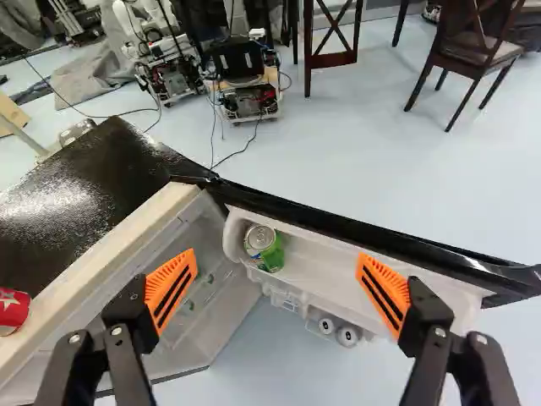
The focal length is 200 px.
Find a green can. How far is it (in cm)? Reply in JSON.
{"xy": [262, 238], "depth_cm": 34.5}
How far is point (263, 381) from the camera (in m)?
0.817
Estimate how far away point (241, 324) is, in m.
0.933
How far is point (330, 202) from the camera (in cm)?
126.4
